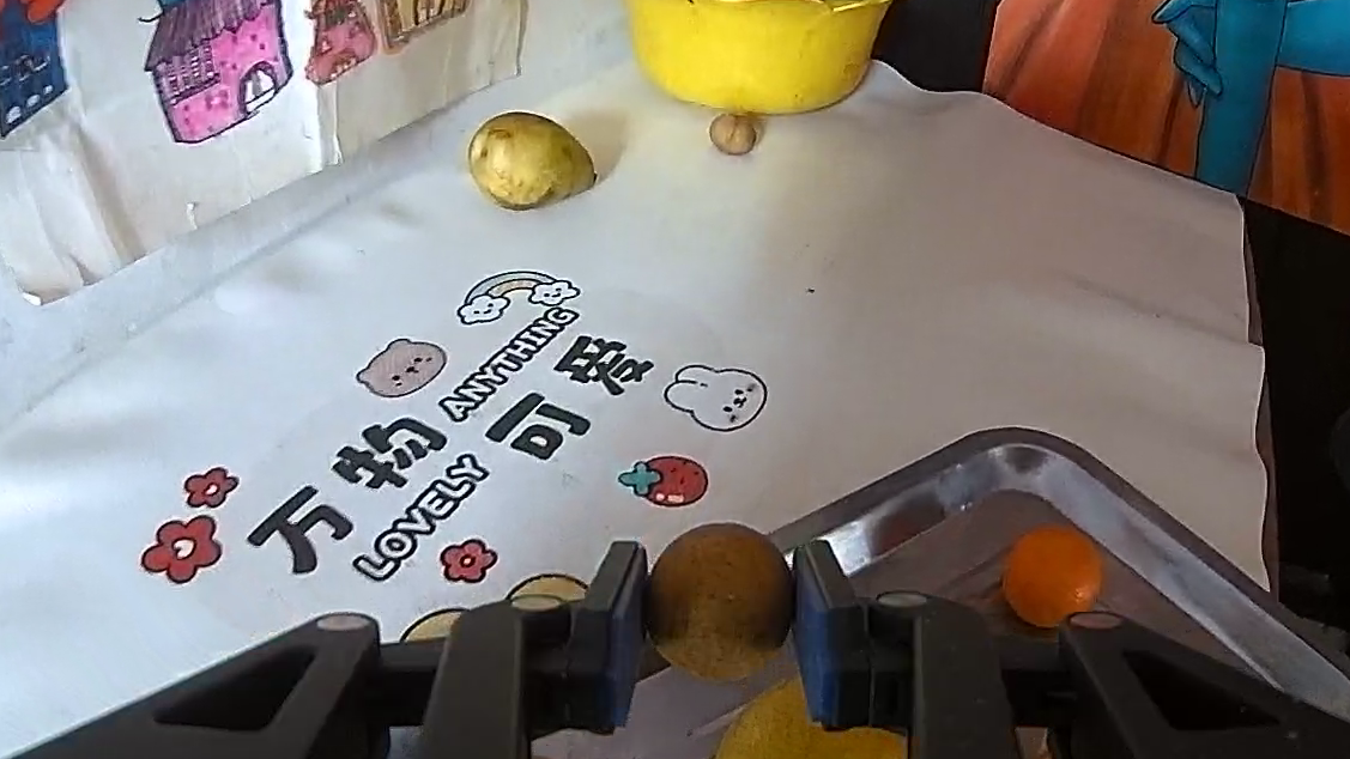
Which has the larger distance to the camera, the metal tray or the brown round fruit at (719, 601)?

the metal tray

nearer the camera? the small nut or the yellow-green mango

the yellow-green mango

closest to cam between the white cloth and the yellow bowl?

the white cloth

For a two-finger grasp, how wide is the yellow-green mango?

roughly 6.1 cm

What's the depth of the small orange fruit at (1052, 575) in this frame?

roughly 26.4 cm

